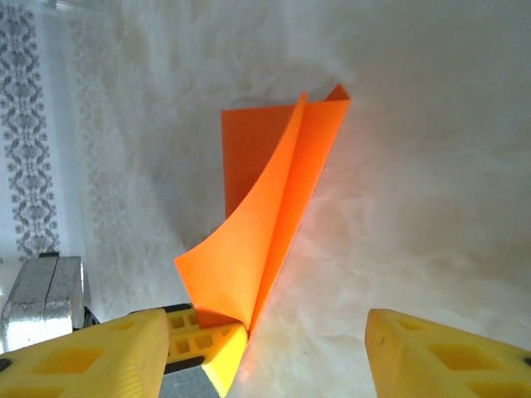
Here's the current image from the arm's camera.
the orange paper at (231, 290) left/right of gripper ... Left
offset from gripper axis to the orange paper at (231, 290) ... Left by 2 cm, down by 4 cm
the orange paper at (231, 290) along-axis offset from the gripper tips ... 7 cm
